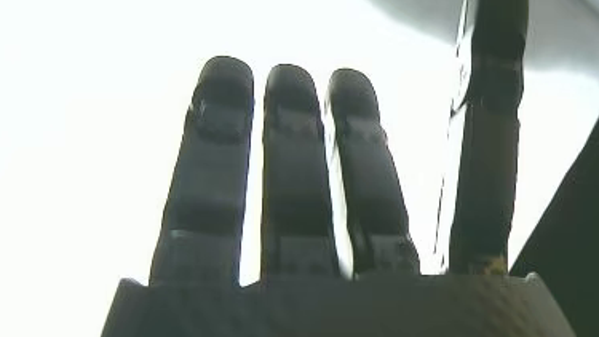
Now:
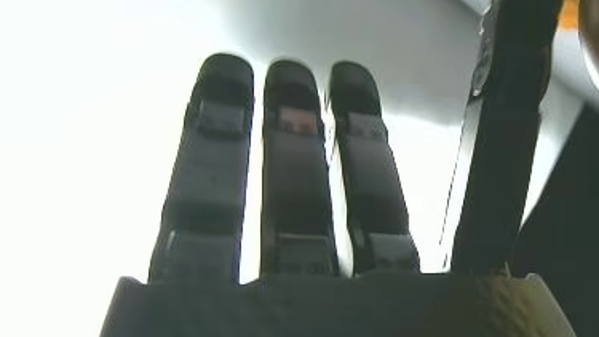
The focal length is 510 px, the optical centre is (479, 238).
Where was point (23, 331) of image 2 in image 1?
[128, 206]
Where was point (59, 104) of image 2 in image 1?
[171, 3]
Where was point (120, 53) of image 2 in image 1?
out of view
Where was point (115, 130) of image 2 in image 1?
[214, 31]
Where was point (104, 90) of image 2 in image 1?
out of view
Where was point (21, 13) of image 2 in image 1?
out of view
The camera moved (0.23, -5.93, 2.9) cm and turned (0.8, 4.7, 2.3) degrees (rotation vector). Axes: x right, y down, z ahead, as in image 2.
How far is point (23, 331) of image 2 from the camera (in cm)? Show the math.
In image 1: (128, 206)
Lens distortion: too large to triangulate
Depth ≈ 27.2 cm
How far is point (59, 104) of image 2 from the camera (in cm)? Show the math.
In image 1: (171, 3)
Lens distortion: too large to triangulate
Depth ≈ 24.7 cm
